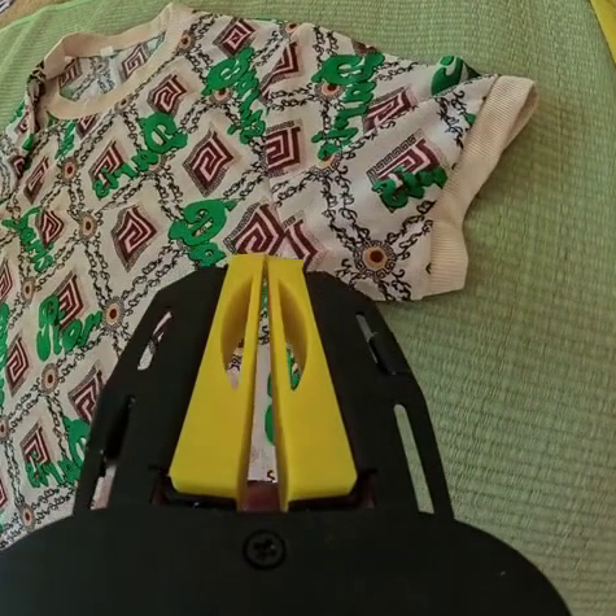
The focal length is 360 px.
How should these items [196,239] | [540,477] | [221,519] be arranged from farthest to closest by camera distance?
[196,239], [540,477], [221,519]

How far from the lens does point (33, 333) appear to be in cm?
26.7

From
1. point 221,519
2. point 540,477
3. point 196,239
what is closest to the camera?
point 221,519

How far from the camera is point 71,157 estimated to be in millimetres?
287

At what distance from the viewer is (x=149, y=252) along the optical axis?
25.3cm

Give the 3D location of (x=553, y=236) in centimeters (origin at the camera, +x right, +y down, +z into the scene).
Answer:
(15.3, -4.0, 19.6)

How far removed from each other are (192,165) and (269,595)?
273 mm

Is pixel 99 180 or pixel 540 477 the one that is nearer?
pixel 540 477

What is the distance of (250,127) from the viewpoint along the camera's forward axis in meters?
0.248

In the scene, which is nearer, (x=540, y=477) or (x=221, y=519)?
(x=221, y=519)

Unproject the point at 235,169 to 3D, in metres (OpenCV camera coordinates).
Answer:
(-0.052, -0.100, 0.246)

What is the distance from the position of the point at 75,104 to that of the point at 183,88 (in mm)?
146

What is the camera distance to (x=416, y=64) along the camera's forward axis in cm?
22.4

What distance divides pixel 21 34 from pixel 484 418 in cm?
78.4

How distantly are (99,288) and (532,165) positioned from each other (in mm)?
328

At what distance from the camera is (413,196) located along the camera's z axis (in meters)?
0.201

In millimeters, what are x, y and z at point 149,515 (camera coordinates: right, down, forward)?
(-24, 33, 49)

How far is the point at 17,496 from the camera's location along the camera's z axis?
0.804 ft

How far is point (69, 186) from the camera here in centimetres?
28.3

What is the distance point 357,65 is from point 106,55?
281 mm

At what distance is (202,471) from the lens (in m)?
0.062

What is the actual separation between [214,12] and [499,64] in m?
0.268
